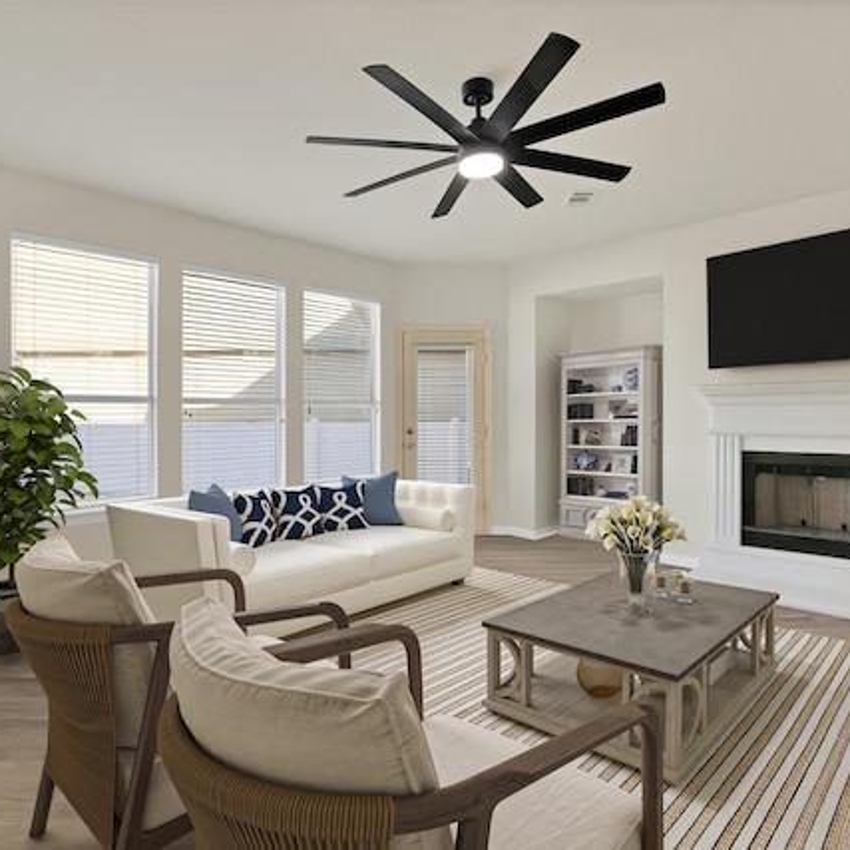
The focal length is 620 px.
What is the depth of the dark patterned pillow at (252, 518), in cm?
385.9
